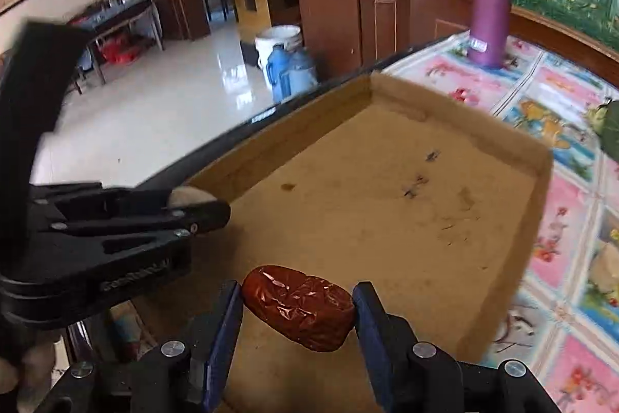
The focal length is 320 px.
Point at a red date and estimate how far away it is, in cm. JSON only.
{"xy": [312, 312], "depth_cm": 10.1}
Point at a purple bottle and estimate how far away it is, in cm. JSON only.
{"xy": [483, 21], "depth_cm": 34.5}
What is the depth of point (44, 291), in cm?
7.4
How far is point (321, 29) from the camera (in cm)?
149.0
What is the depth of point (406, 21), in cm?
123.5
